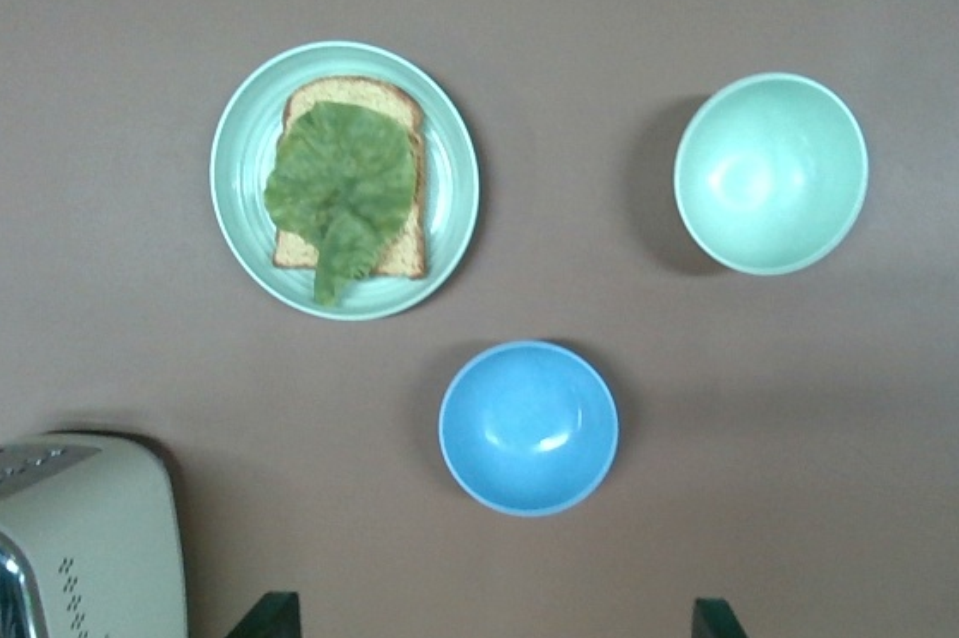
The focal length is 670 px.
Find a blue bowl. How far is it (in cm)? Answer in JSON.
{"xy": [527, 417], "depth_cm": 53.6}
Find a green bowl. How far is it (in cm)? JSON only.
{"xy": [771, 162], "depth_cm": 50.3}
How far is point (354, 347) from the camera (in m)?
0.541
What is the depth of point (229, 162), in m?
0.492
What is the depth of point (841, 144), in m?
0.468
